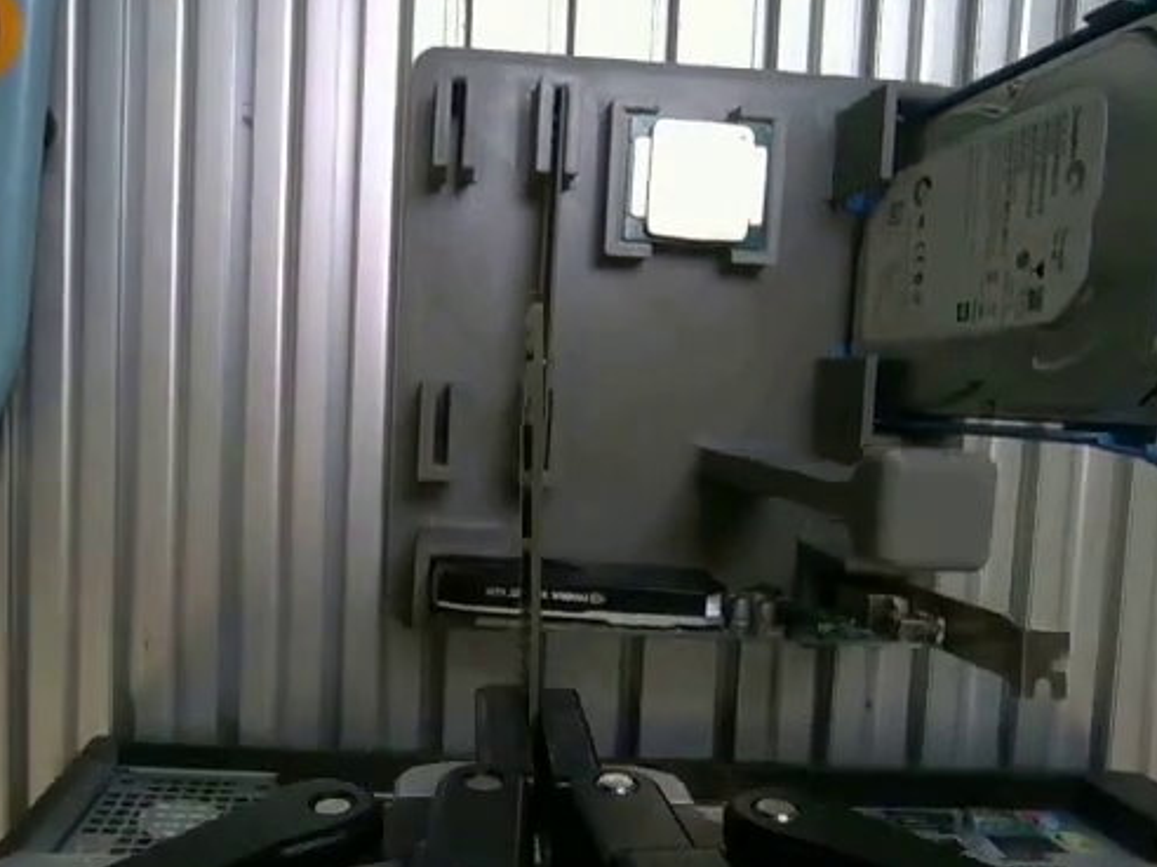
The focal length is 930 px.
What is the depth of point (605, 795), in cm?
10.9
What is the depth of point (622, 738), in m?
0.37
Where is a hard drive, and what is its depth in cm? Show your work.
Position in the image: (1026, 261)
Edge pixels: (1027, 66), (1027, 421)
Size in the image = 421 − 66 = 355 px
Actual size ≈ 10.2 cm
Depth = focal length × actual size / size in the image = 930 × 10.2 / 355 = 26.7 cm
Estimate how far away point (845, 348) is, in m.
0.36
